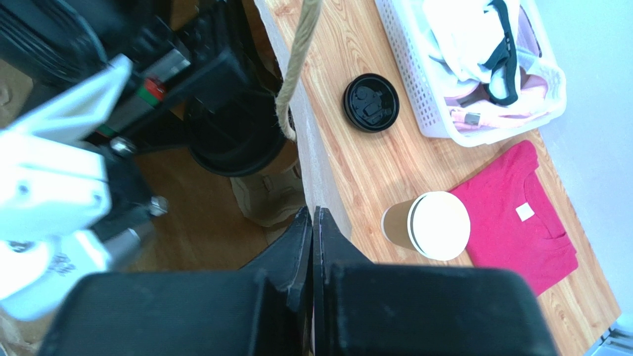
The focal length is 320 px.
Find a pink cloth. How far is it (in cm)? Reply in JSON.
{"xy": [526, 246], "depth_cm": 56.7}
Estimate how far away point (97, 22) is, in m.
0.110
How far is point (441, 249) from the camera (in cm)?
40.4
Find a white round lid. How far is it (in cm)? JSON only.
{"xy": [438, 220], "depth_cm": 40.9}
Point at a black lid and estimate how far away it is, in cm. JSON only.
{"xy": [370, 95], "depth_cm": 50.3}
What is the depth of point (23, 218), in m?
0.070
